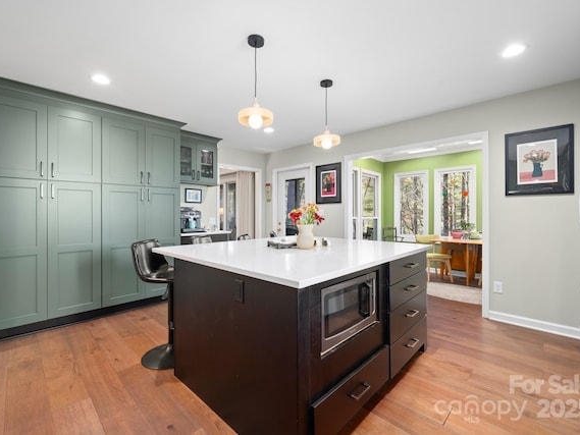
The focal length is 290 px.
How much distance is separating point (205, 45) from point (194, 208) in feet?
10.0

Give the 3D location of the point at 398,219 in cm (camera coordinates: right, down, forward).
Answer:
(239, 5, 640)

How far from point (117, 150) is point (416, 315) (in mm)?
3577

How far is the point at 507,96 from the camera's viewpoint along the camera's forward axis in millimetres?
3091

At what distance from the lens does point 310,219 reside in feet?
7.31

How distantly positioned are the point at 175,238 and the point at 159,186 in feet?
2.39

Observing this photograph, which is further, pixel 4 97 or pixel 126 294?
pixel 126 294

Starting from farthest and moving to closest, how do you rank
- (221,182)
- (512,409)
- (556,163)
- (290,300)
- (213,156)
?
1. (221,182)
2. (213,156)
3. (556,163)
4. (512,409)
5. (290,300)

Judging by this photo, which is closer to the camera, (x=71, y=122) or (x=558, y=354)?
(x=558, y=354)

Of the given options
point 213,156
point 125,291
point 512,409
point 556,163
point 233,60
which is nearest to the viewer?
point 512,409

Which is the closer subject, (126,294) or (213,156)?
(126,294)

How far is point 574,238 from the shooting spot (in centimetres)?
273

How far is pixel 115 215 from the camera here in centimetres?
336

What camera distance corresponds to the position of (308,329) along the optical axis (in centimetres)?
126

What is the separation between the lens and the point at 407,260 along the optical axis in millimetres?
2097

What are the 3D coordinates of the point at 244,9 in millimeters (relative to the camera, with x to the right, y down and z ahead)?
(-285, -1285, 1781)

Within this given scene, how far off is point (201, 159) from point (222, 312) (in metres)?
3.48

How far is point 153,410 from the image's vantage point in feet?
5.60

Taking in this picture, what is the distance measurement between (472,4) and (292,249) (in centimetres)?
194

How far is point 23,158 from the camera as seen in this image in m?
2.75

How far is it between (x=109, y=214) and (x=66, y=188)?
479mm

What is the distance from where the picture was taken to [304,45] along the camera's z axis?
216 centimetres

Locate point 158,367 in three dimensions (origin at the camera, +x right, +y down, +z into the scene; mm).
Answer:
(-996, 1133, 2171)
